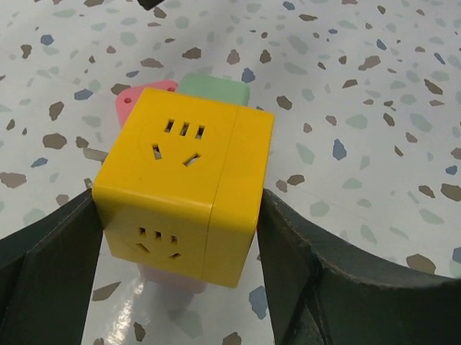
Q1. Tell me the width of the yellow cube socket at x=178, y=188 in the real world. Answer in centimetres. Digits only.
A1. 5.6

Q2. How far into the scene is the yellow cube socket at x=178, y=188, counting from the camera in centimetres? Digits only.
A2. 12.4

